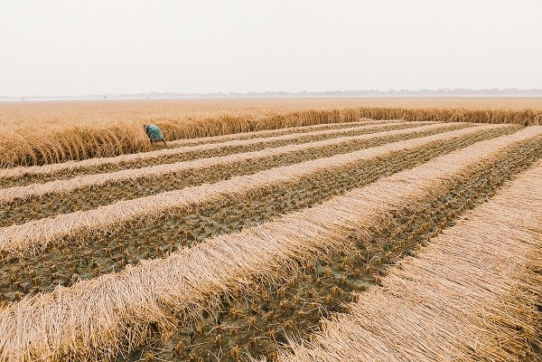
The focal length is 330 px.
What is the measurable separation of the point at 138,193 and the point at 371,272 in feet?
18.2

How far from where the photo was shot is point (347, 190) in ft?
25.2

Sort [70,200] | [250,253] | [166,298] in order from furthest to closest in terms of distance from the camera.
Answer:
[70,200] > [250,253] > [166,298]

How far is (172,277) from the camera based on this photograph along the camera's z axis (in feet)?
13.2

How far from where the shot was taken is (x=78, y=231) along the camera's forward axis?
5.43 m

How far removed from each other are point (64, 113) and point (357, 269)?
79.4ft

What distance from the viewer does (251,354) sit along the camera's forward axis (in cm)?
297

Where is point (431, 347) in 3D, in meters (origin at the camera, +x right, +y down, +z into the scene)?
(1.40, 1.45, 2.92)

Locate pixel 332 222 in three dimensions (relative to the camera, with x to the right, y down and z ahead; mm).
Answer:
(1047, 696, 5656)

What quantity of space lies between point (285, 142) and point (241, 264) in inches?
430

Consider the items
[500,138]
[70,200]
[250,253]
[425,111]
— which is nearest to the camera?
[250,253]

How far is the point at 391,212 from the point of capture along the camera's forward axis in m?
6.27

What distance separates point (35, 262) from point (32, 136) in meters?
8.11

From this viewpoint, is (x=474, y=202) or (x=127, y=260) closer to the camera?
(x=127, y=260)

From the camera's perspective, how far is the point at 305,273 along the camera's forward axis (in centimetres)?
430

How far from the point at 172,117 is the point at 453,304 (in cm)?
1673

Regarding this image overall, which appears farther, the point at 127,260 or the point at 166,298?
the point at 127,260

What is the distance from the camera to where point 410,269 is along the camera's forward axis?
4.25m

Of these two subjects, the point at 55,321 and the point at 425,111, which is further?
the point at 425,111

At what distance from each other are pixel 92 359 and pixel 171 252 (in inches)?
79.6

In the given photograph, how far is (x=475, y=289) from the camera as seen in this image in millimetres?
3793

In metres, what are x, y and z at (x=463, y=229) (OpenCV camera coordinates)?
(3.12, 0.78, 5.40)

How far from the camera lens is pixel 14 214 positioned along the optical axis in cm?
643
